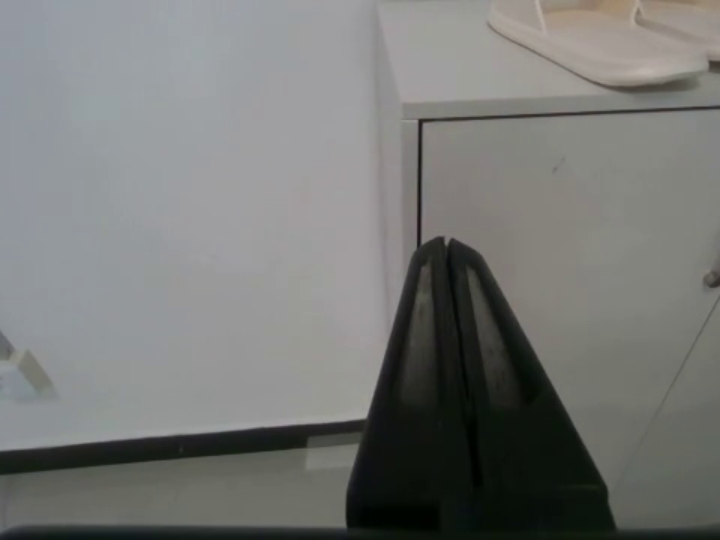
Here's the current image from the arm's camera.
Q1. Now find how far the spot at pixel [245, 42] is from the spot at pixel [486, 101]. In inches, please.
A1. 13.1 inches.

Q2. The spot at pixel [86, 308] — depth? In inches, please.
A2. 27.0 inches.

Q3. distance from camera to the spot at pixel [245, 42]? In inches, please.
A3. 19.7 inches.

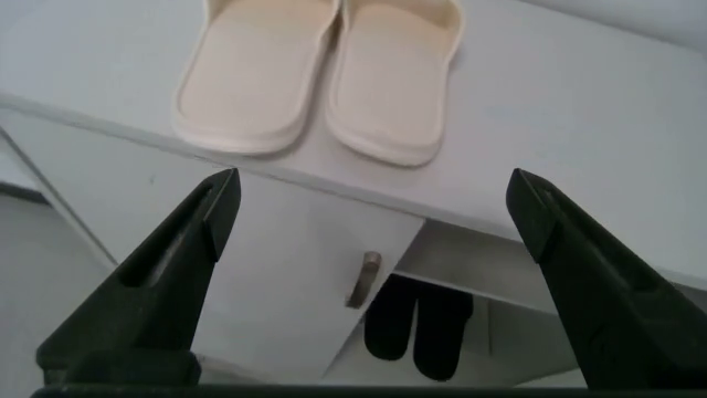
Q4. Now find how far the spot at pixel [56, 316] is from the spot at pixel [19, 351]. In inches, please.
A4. 3.4 inches.

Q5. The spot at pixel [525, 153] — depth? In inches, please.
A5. 11.3 inches.

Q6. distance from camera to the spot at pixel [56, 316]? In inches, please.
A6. 32.5 inches.

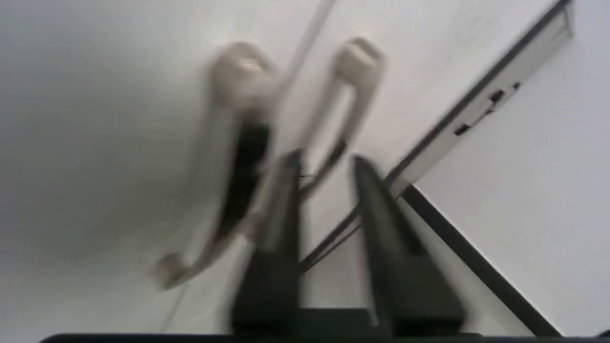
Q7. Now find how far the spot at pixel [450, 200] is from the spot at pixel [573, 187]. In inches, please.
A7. 12.5 inches.

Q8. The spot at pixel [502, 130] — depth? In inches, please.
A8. 33.9 inches.

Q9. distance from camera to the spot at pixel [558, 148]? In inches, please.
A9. 31.6 inches.

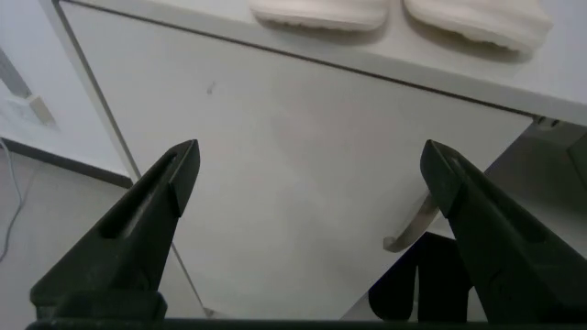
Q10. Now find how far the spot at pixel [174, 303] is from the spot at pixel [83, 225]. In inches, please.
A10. 15.0 inches.

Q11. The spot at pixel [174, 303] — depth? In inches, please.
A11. 30.7 inches.

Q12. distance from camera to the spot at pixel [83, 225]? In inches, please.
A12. 34.9 inches.

